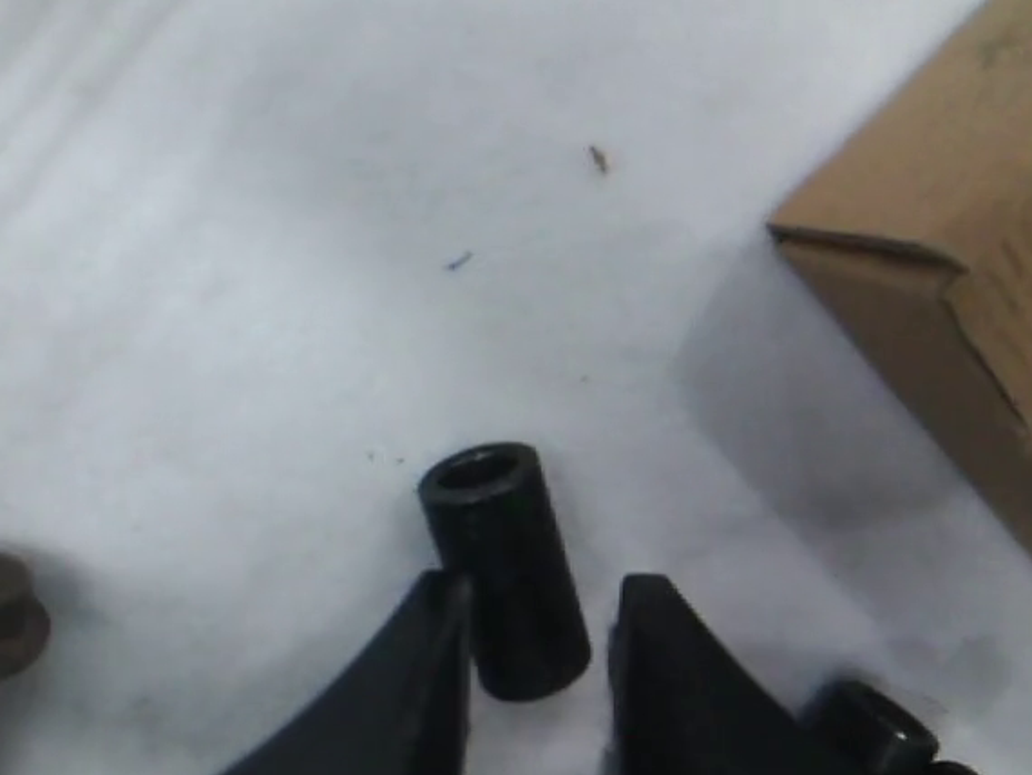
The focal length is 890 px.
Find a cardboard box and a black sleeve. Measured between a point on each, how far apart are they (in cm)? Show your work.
Cardboard box: at (987, 270), depth ≈ 9.9 cm
Black sleeve: at (504, 573), depth ≈ 11.4 cm
Gap in the image plane ≈ 6.5 cm
Depth gap = 11.4 - 9.9 = 1.5 cm
Total distance = sqrt(gap in the image plane^2 + depth gap^2) = sqrt(6.5^2 + 1.5^2) = 6.7 cm
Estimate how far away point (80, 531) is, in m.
0.122
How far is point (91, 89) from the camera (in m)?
0.108
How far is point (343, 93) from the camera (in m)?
0.115
